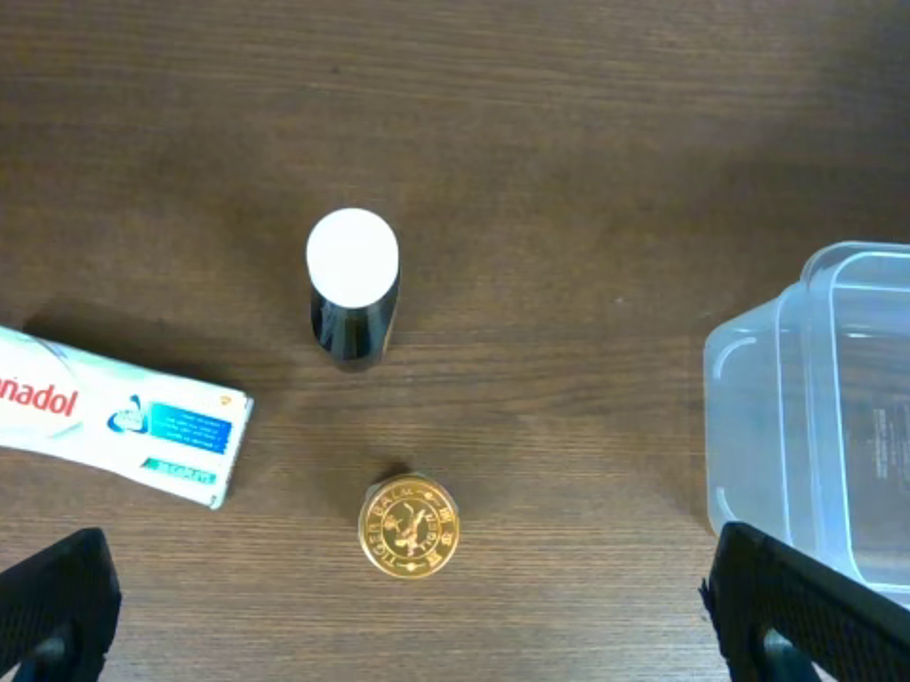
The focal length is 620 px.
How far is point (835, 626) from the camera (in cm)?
6.8
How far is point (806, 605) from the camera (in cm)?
7.3
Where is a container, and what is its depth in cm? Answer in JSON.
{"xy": [865, 370], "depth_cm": 32.4}
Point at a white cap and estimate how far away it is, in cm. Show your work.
Position in the image: (351, 239)
Edge pixels: (353, 209), (353, 307)
Span in pixels = 307 - 209 = 98 px
True span ≈ 3.2 cm
Distance = focal length * true span / span in pixels = 620 * 3.2 / 98 = 20.2 cm
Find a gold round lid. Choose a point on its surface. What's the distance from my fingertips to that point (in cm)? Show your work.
Where the fingertips would meet: at (412, 560), depth ≈ 9.5 cm
Gold round lid: at (410, 514), depth ≈ 24.4 cm
Ahead = object depth - fingertip depth = 24.4 - 9.5 = 14.9 cm
Right of the fingertips ≈ -0.2 cm
Down from the fingertips ≈ 3.4 cm
Total distance = sqrt(ahead^2 + right^2 + down^2) = sqrt(14.9^2 + (-0.2)^2 + 3.4^2) = 15.3 cm
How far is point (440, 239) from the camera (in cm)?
32.1
